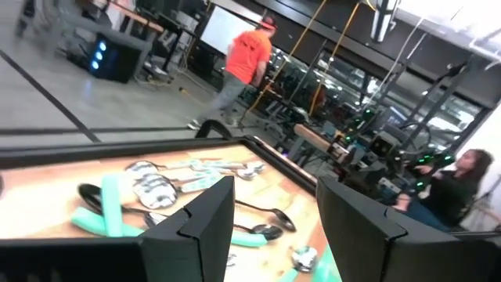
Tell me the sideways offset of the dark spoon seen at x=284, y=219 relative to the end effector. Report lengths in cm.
right 5.1
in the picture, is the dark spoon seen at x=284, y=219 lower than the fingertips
yes
